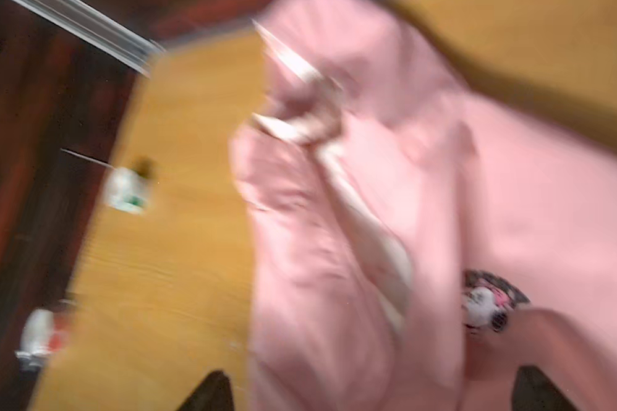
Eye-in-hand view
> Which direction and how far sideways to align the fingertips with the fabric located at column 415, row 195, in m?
right 0.040 metres
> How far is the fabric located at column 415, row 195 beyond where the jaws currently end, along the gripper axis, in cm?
20.5 centimetres
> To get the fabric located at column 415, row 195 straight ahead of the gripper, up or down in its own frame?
down
